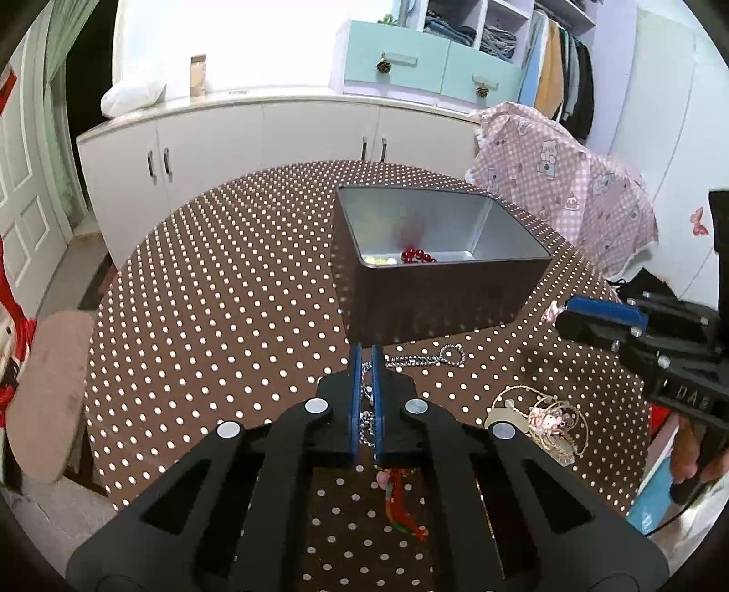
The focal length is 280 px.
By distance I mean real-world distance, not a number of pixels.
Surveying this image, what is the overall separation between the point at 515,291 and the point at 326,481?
0.166 meters

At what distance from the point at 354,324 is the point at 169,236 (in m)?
0.217

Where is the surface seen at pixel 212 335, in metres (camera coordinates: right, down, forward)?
(-0.101, 0.035, 0.164)

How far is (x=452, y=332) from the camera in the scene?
190mm

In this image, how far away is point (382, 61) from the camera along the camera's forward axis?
2.428ft

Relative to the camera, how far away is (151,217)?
0.820 m

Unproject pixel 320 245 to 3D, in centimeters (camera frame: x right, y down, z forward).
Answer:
(-4.1, -3.3, 25.0)

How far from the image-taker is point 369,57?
0.725 metres

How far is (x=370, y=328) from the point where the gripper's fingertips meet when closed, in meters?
0.033

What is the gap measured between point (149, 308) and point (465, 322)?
235mm

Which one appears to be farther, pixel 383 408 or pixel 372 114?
pixel 372 114

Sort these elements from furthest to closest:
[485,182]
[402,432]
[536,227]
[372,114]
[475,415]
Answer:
1. [485,182]
2. [372,114]
3. [536,227]
4. [475,415]
5. [402,432]

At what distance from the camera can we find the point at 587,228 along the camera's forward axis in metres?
0.697

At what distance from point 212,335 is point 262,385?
0.170 feet

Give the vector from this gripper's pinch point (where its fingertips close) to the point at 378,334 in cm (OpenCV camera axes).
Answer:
(0.8, -0.3, 3.8)

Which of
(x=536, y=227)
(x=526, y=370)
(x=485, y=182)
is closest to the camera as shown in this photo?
(x=526, y=370)

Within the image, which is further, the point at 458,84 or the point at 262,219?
the point at 458,84

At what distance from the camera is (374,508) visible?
0.103m

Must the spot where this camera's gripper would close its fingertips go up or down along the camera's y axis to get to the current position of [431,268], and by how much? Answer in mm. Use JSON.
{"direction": "up", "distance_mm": 42}

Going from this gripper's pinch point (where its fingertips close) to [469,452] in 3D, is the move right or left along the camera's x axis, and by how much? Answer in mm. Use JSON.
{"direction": "right", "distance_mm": 27}

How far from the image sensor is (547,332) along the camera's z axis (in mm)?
204

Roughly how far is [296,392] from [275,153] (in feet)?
2.831

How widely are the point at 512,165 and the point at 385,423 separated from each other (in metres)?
1.044

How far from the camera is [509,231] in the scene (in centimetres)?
20.9

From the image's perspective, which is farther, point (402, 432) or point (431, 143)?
point (431, 143)

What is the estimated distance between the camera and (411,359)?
174 millimetres

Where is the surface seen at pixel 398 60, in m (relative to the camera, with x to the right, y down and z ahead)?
(0.113, -0.769, 0.748)
